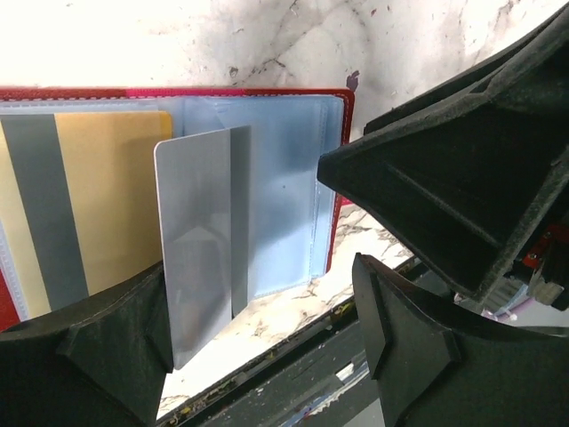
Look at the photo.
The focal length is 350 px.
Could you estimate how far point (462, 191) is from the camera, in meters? About 0.110 meters
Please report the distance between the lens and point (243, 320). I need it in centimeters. About 19.8 centimeters
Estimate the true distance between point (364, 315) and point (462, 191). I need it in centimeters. About 5.9 centimeters
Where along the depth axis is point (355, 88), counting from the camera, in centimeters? About 16.8 centimeters
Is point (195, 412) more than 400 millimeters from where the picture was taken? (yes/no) No
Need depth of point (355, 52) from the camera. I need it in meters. About 0.159 meters
